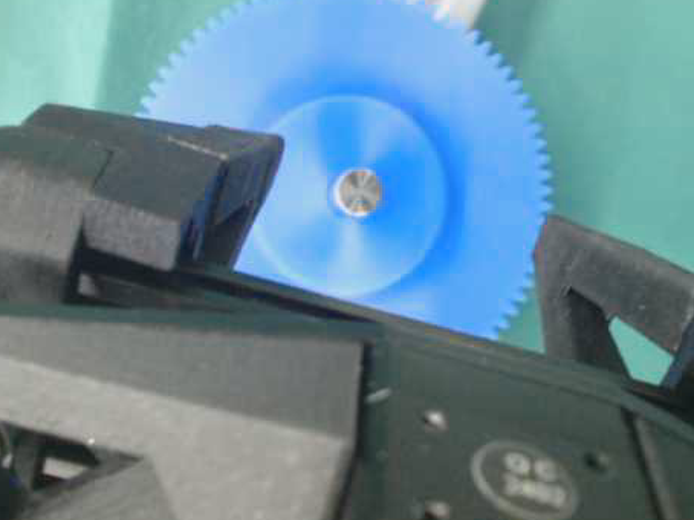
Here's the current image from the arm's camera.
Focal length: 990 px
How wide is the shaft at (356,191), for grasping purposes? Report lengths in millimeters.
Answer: Around 13 mm.
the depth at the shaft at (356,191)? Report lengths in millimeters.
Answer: Around 257 mm.
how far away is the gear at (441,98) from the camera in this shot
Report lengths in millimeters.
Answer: Around 265 mm.
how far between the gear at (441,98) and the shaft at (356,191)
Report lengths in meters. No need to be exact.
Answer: Around 0.03 m.
